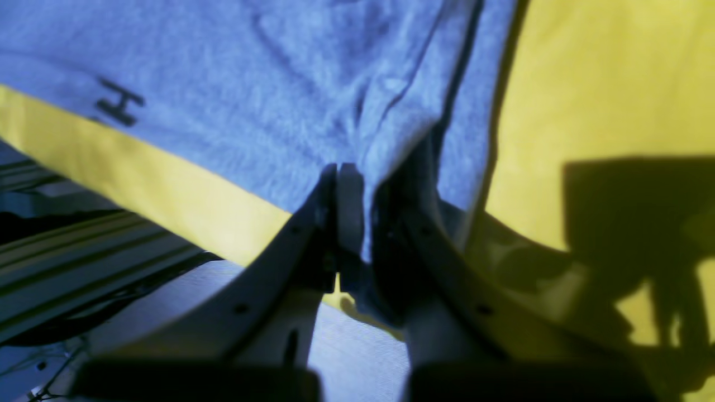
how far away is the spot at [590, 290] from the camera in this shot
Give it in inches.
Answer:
approximately 4.4 in
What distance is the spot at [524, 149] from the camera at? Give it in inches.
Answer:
approximately 4.3 in
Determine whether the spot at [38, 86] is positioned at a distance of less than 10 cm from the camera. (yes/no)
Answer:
no
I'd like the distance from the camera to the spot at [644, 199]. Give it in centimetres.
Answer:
approximately 10.0 cm
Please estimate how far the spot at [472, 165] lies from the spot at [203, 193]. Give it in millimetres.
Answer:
approximately 144 mm
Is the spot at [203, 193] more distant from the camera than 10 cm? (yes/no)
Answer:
yes
